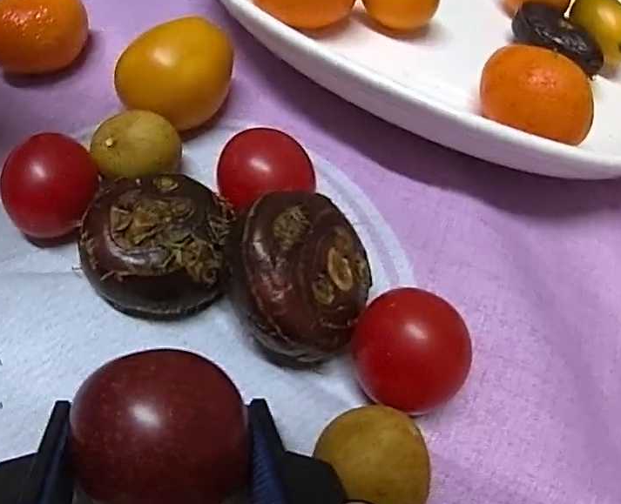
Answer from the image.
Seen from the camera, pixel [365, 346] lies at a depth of 12 cm.
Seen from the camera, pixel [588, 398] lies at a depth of 14 cm.
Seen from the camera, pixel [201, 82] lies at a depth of 16 cm.
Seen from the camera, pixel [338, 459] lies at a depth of 11 cm.
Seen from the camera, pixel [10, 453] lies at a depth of 11 cm.
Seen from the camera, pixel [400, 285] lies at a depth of 15 cm.
